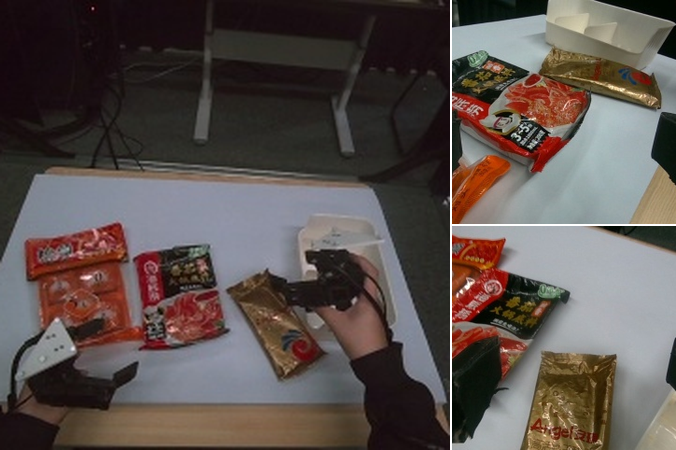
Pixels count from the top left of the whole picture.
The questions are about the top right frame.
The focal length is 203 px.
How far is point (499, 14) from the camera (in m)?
2.345
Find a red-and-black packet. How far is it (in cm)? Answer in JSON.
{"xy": [499, 102], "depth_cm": 22.8}
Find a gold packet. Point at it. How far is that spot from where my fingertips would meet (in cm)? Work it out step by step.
Where the fingertips would meet: at (555, 125), depth ~ 11.4 cm
Gold packet: at (600, 78), depth ~ 32.1 cm
Ahead = object depth - fingertip depth = 32.1 - 11.4 = 20.7 cm
Right of the fingertips ~ 9.0 cm
Down from the fingertips ~ -6.2 cm
Total distance = sqrt(ahead**2 + right**2 + down**2) = sqrt(20.7**2 + 9.0**2 + (-6.2)**2) = 23.4 cm
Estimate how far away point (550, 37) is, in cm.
44.9
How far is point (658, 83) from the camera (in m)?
0.384
